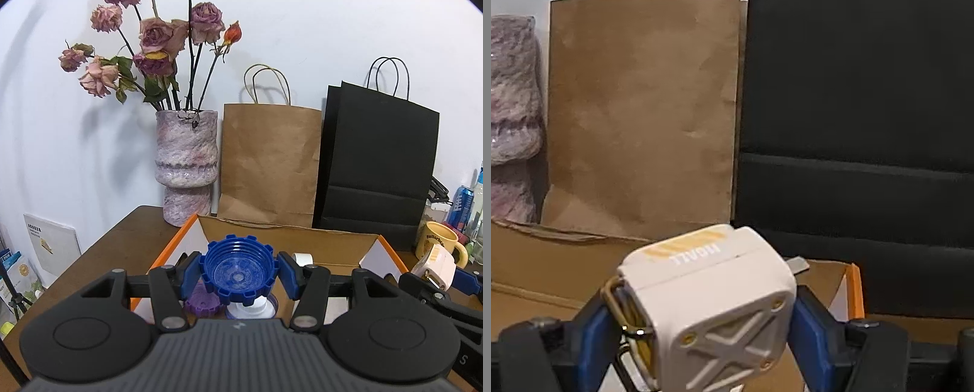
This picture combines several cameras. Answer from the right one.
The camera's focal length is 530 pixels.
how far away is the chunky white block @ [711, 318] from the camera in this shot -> 118 millimetres.
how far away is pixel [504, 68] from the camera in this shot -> 468 millimetres.
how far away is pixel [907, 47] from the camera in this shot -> 390 millimetres.
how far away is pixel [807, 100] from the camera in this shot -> 415 millimetres.
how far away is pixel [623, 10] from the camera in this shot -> 479 millimetres.
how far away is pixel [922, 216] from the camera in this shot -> 416 millimetres.
